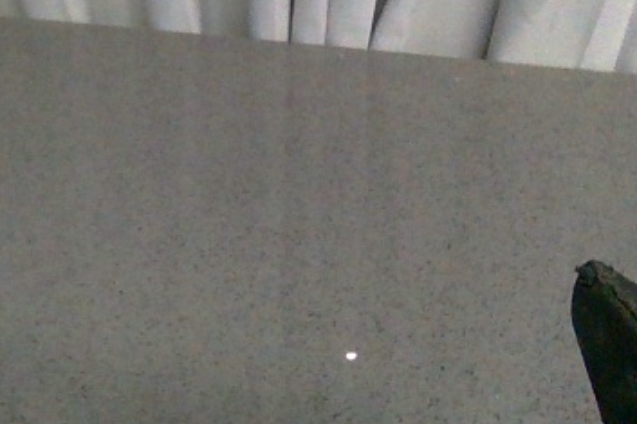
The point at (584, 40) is 36 millimeters above the tabletop.
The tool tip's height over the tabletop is 235 millimeters.
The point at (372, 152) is 0 millimeters above the tabletop.
